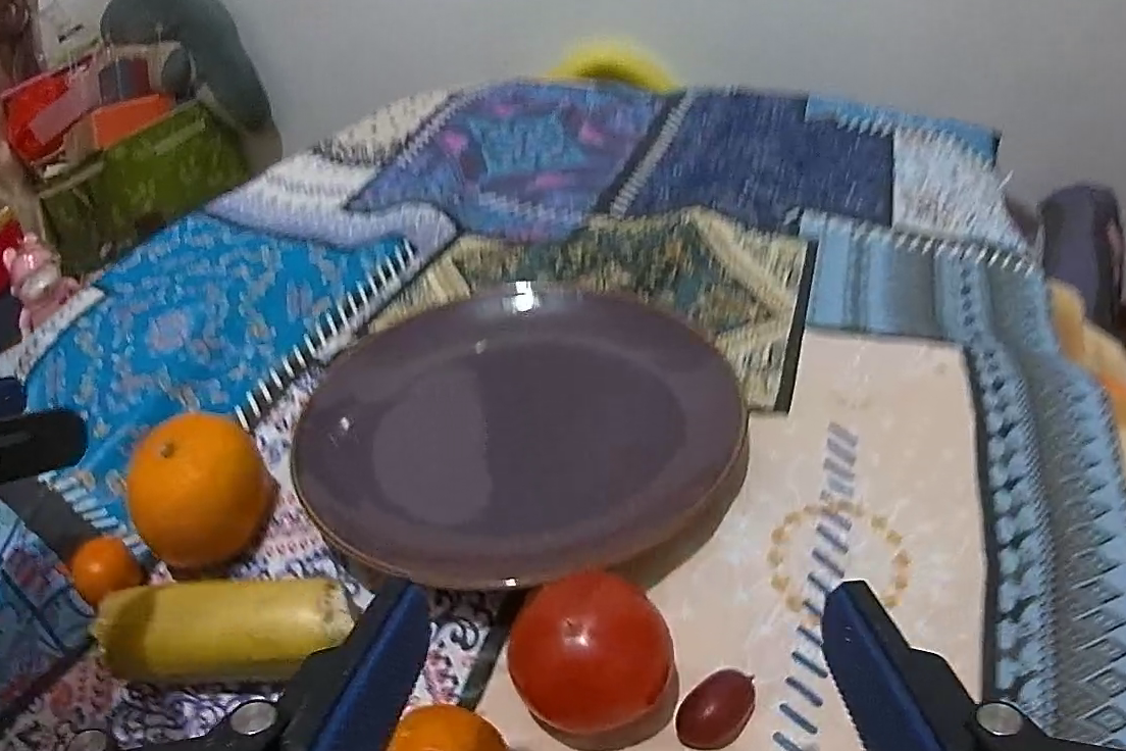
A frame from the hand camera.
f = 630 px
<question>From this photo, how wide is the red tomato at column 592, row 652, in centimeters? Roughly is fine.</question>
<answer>5 centimeters.</answer>
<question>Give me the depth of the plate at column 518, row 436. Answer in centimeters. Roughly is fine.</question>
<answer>27 centimeters.</answer>
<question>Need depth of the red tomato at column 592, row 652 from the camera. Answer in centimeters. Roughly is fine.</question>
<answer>16 centimeters.</answer>
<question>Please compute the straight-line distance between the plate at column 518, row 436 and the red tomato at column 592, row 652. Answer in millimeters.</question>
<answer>127 millimeters.</answer>
